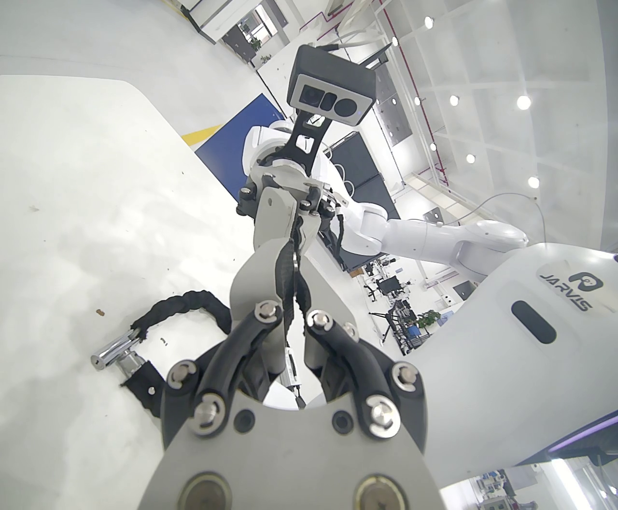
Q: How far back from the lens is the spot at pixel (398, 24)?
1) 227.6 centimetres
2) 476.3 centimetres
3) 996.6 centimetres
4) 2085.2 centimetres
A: 2) 476.3 centimetres
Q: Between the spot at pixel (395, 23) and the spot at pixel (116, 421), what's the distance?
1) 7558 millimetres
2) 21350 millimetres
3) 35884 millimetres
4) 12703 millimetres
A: 1) 7558 millimetres
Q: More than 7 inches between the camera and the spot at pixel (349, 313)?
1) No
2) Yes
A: 1) No
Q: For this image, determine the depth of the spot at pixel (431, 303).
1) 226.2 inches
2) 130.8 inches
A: 1) 226.2 inches
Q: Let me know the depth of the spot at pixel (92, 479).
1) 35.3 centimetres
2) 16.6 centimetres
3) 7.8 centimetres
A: 2) 16.6 centimetres
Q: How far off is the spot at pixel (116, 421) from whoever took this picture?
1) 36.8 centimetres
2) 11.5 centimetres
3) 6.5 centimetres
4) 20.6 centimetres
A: 4) 20.6 centimetres
